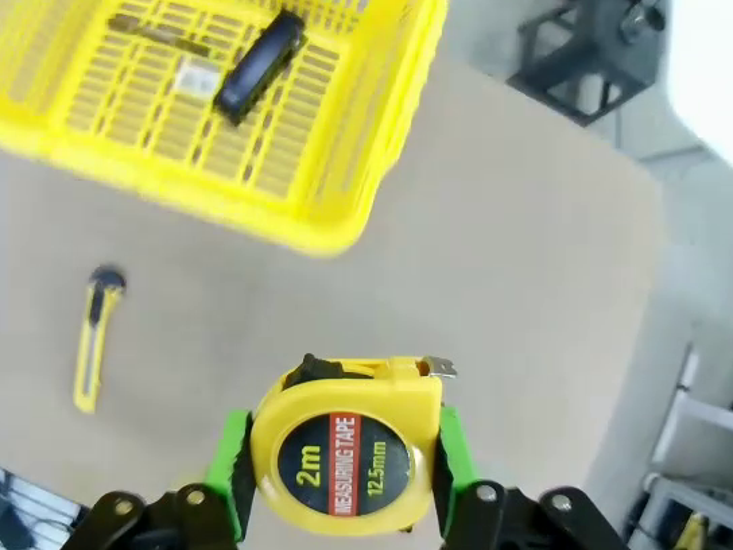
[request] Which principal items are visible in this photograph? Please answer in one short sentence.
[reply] A tape measure, a utility knife and a yellow basket containing a few items are visible.
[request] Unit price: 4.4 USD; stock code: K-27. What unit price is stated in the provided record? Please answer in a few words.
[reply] 4.4 USD
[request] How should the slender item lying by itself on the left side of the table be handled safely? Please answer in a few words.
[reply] Grasp the body with the blade retracted.
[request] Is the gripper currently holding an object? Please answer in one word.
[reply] Yes
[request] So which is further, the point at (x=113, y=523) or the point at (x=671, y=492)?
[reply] The point at (x=671, y=492)
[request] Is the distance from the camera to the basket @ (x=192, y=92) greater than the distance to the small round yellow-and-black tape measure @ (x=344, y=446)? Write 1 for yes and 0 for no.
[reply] 1
